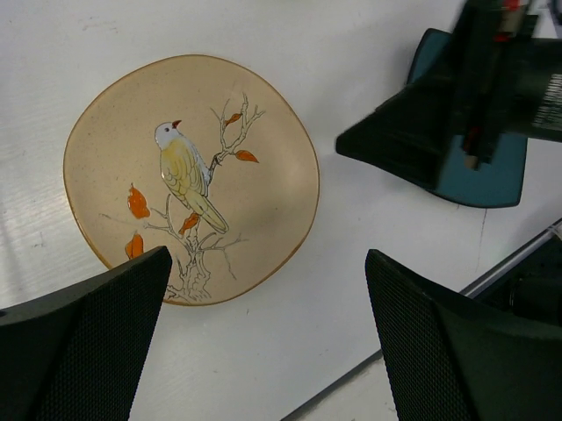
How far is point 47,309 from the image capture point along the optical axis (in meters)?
0.081

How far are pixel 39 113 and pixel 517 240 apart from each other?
52.6 cm

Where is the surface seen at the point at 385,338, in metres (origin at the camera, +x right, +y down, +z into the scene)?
(0.038, 0.046, 0.123)

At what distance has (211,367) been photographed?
11.89 inches

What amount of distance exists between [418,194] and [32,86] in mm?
371

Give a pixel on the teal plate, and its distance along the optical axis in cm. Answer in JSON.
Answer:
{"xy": [492, 180], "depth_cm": 39.2}

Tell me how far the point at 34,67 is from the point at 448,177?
39.4 cm

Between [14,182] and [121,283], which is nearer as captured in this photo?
[121,283]

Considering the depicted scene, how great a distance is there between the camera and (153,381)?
28.6 centimetres

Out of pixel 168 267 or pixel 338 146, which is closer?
pixel 168 267

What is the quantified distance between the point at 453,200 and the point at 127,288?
36.1cm

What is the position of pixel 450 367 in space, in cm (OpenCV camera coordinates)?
(3.9, 3.5, 7.8)

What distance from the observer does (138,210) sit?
0.900 ft

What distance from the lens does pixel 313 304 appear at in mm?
335

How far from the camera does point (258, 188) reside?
31.6cm

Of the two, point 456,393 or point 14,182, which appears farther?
point 14,182

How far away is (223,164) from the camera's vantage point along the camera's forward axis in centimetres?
30.3

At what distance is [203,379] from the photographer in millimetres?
300
